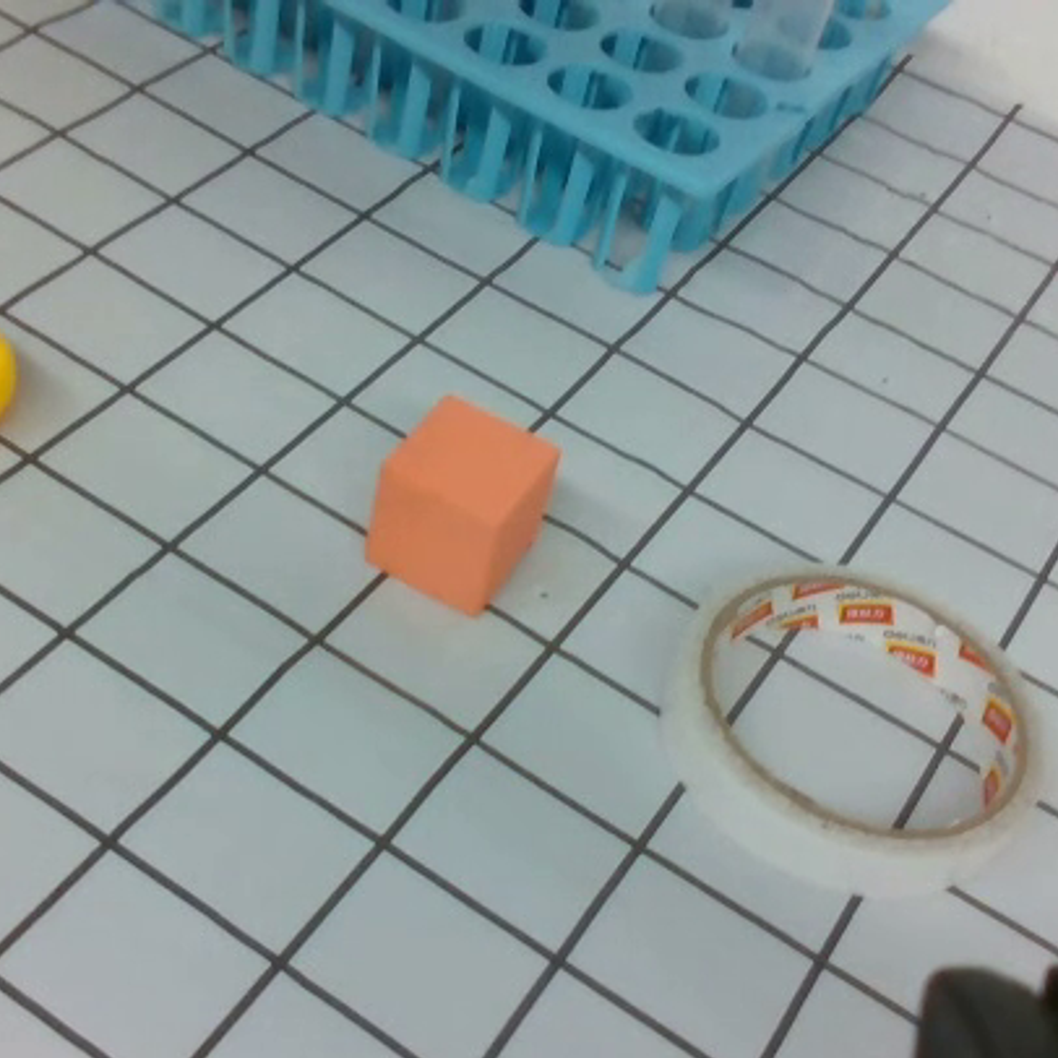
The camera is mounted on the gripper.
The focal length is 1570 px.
**Which border of the frame, left or right, lies furthest from the tape roll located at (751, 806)?**
left

**Would the claim 'the tape roll sits to the left of the orange cube located at (467, 483) from the camera's view' be a mistake?**
yes

**Suppose the tape roll and the orange cube located at (467, 483) traded containers that were each made to measure. Which would end up not fitting, the orange cube located at (467, 483) or the tape roll?**
the tape roll

**Which item needs only a narrow doorway for the arm to carry it through, the tape roll or the orange cube located at (467, 483)?**
the orange cube

